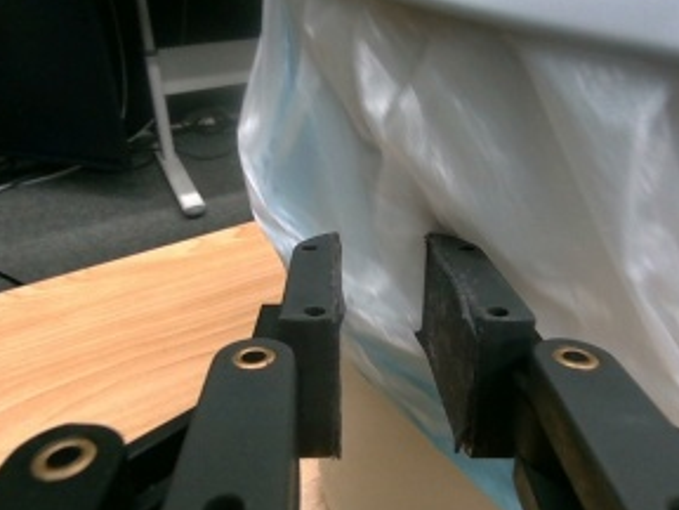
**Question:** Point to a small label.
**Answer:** I can't find the small label in this picture.

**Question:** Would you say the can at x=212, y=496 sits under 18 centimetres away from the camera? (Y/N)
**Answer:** The camera can't see the can from here.

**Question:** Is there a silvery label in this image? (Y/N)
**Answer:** N.

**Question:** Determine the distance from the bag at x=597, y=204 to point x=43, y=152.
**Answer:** As the crow flies, the bag at x=597, y=204 to point x=43, y=152 is 175.1 centimetres.

